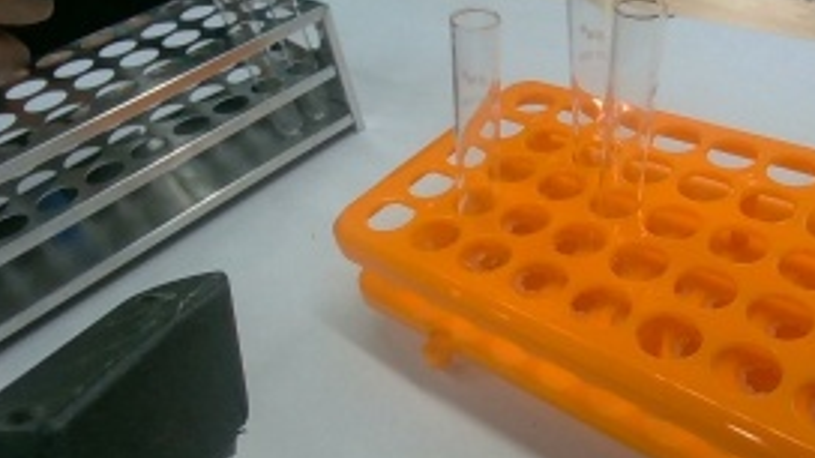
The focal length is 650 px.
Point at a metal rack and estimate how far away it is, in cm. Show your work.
Location: (73, 169)
Opposite edges: (32, 76), (143, 250)
Size in pixels = √((143 - 32)² + (250 - 76)²) = 206 px
True size ≈ 9.7 cm
Depth = focal length · true size / size in pixels = 650 · 9.7 / 206 = 30.6 cm
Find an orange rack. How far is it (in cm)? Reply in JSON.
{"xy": [765, 315], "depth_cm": 18.5}
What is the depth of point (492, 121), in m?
0.214
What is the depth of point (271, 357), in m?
0.263
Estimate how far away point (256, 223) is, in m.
0.329
